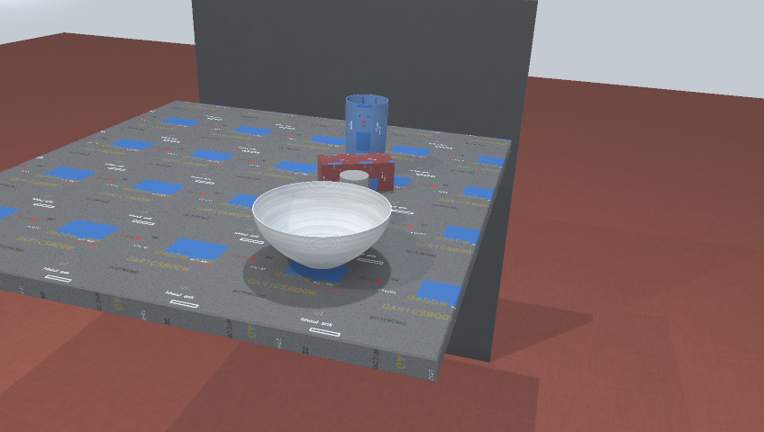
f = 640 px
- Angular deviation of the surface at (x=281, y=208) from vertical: 31°
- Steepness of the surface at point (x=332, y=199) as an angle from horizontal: 62°
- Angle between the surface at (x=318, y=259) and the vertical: 41°
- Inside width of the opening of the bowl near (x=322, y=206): 177 mm
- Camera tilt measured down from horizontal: 24°
